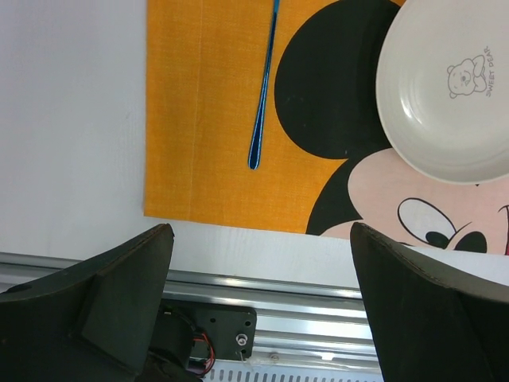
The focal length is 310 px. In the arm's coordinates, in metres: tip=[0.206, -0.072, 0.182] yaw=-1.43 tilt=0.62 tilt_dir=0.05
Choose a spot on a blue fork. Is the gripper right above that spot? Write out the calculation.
Blue fork: pixel (255, 150)
Where the gripper would land: (251, 169)
Error right in the picture ≈ 0.005 m
Error up in the picture ≈ 0.019 m
Picture right, in the arm's axes = (cos(yaw), sin(yaw)) = (cos(-1.43), sin(-1.43)) = (0.140, -0.990)
Picture up, in the arm's axes = (-sin(yaw), cos(yaw)) = (0.990, 0.140)
Move = error right × picture right + error up × picture up = 0.005 × (0.140, -0.990) + 0.019 × (0.990, 0.140) = (0.020, -0.002) m
Goal = tip + move = (0.206, -0.072) + (0.020, -0.002) = (0.226, -0.074) m
Length of the move = √(0.020² + (-0.002)²) = 0.02010 m
Lined up (within 0.02 m)? 0.02010 ≥ 0.02, so no
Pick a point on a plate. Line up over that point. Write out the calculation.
Plate: pixel (442, 72)
Where the gripper would land: (251, 169)
Error right in the picture ≈ 0.179 m
Error up in the picture ≈ 0.093 m
Picture right, in the arm's axes = (cos(yaw), sin(yaw)) = (cos(-1.43), sin(-1.43)) = (0.140, -0.990)
Picture up, in the arm's axes = (-sin(yaw), cos(yaw)) = (0.990, 0.140)
Move = error right × picture right + error up × picture up = 0.179 × (0.140, -0.990) + 0.093 × (0.990, 0.140) = (0.117, -0.164) m
Goal = tip + move = (0.206, -0.072) + (0.117, -0.164) = (0.323, -0.236) m
Length of the move = √(0.117² + (-0.164)²) = 0.201 m
Lined up before the move (within 0.02 m)? 0.201 ≥ 0.02, so no
